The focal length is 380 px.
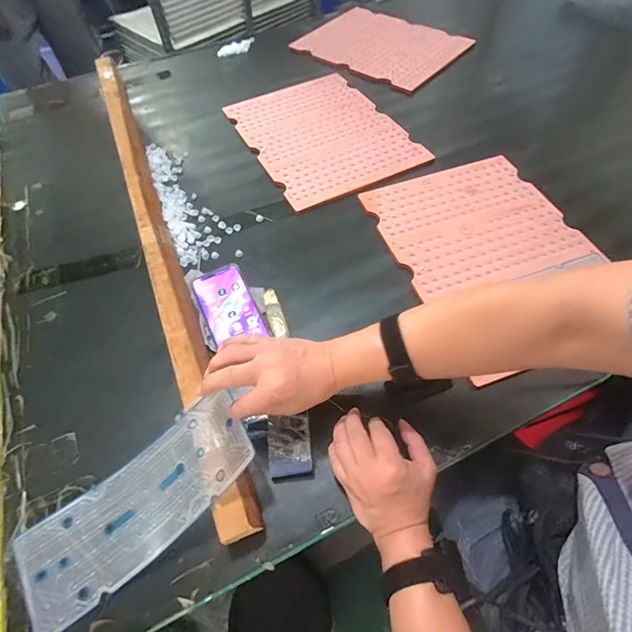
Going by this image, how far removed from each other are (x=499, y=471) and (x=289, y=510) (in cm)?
27.3

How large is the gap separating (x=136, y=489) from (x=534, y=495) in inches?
16.93

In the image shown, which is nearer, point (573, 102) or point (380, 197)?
point (380, 197)

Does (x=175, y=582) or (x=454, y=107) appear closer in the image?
(x=175, y=582)

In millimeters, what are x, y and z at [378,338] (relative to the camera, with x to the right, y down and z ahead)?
(62, 23, 373)

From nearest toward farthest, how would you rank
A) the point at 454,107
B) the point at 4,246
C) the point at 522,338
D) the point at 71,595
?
the point at 522,338 → the point at 71,595 → the point at 4,246 → the point at 454,107

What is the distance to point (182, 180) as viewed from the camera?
71.9 centimetres

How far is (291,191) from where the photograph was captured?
0.675 m

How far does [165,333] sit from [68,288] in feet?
0.684

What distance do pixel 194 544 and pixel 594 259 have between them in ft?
2.142

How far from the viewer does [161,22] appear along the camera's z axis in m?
1.594

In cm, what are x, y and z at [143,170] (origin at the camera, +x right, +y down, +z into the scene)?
(-32.1, -27.1, 70.2)

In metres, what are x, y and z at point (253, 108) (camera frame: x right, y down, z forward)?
(-0.134, -0.449, 0.814)

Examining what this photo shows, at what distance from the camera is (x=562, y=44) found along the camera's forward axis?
0.972m

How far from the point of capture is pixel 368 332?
38.6cm

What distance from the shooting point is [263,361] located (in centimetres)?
36.8

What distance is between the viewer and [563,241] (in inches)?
22.96

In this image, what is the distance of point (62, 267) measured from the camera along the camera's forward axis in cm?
59.7

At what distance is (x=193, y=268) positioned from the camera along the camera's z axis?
1.958 ft

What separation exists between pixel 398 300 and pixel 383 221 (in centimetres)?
15.0

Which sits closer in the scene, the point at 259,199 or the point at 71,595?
the point at 71,595

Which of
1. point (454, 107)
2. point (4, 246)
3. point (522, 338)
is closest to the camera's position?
point (522, 338)

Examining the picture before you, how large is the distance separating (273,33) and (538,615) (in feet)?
4.028
